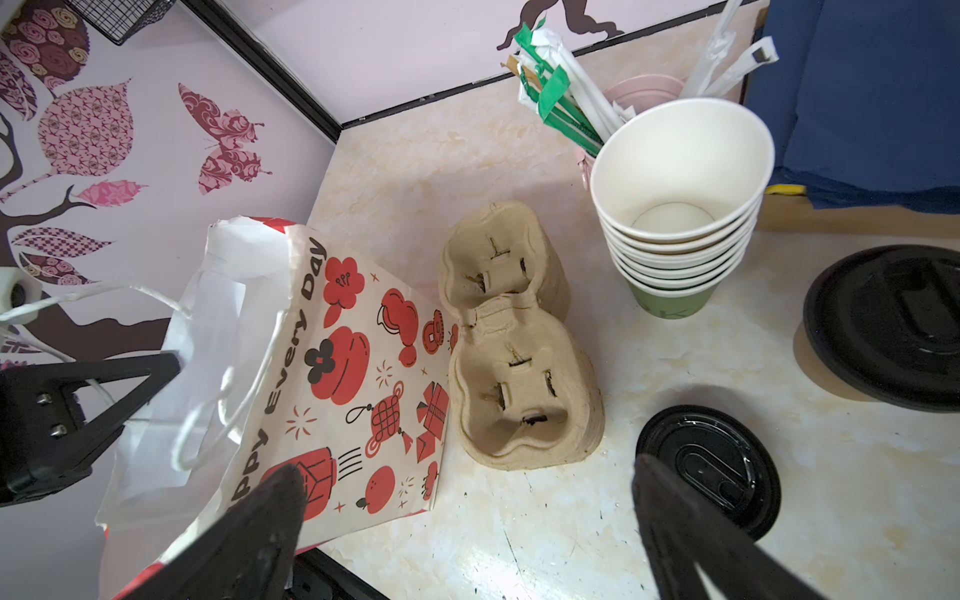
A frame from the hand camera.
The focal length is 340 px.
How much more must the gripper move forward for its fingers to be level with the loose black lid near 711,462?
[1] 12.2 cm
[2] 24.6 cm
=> [1]
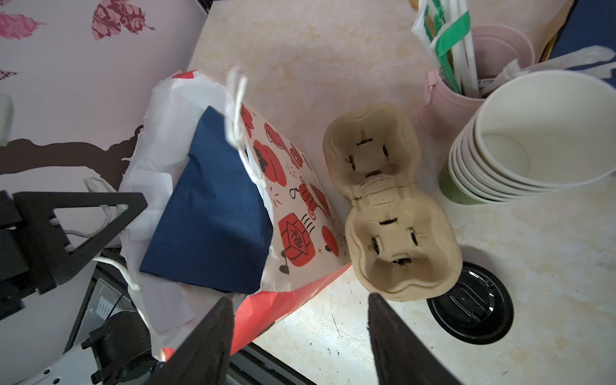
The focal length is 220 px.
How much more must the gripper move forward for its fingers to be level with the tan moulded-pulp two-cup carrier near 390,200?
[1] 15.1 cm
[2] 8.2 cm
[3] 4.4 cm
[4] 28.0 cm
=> [1]
